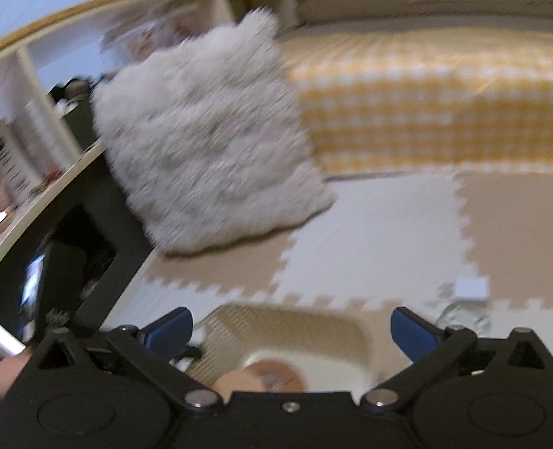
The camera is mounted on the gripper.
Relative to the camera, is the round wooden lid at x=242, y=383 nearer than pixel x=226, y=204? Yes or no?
yes
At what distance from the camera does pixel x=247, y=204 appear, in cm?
The depth of pixel x=247, y=204 is 49.3 cm.
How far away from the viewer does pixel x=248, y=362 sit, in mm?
The depth of pixel x=248, y=362 is 368 mm.
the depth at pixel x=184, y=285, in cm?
From the viewpoint of this photo, pixel x=184, y=285 is 52.4 cm away.
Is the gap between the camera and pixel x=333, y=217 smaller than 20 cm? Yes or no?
no
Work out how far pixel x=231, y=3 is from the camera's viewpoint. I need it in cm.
The depth of pixel x=231, y=3 is 118.1 cm.
